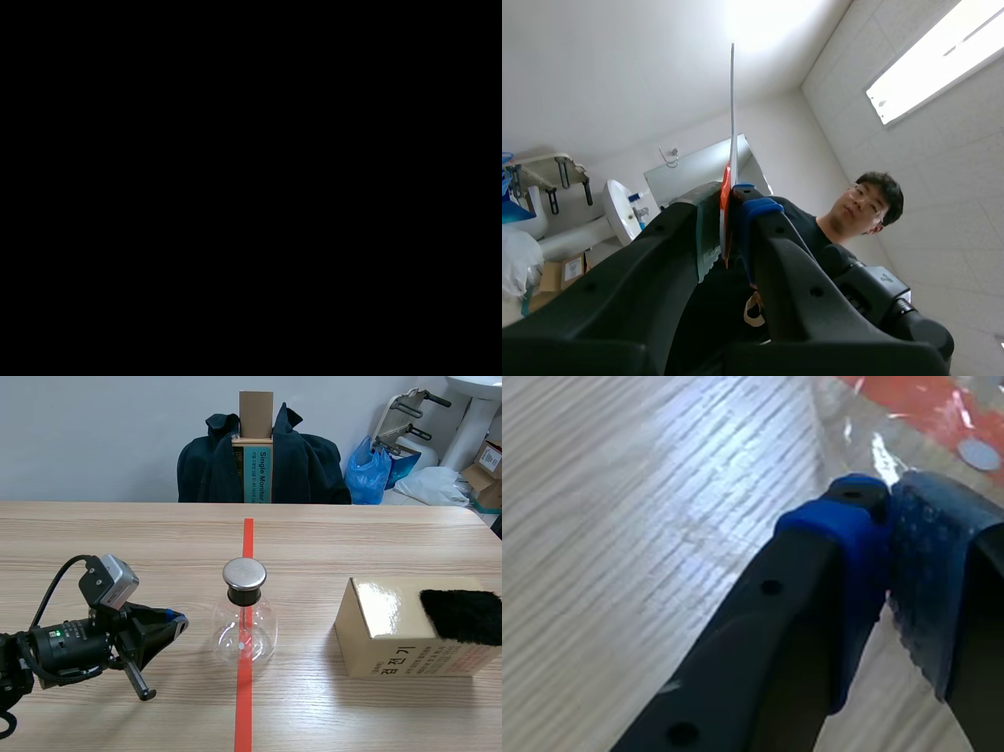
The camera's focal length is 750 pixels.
Between point column 823, row 561 and point column 712, row 560, the more distant from the lens is point column 712, row 560.
Point column 970, row 625 lies at roughly 11.8 cm from the camera.
The range from the camera to point column 636, row 630 is 18.7 cm.
